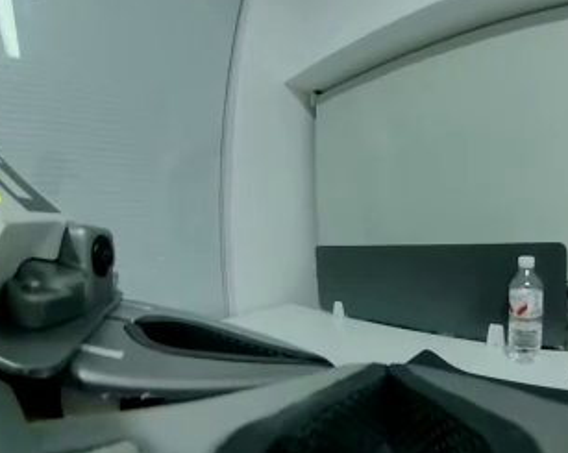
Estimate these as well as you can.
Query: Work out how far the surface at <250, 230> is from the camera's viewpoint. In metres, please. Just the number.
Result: 1.187
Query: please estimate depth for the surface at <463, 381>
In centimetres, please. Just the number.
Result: 7.4
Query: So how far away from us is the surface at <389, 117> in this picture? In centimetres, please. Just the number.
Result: 96.4
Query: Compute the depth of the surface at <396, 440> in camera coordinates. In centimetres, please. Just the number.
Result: 8.9
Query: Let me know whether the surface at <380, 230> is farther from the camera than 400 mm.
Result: Yes.
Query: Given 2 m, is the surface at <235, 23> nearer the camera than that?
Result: Yes.
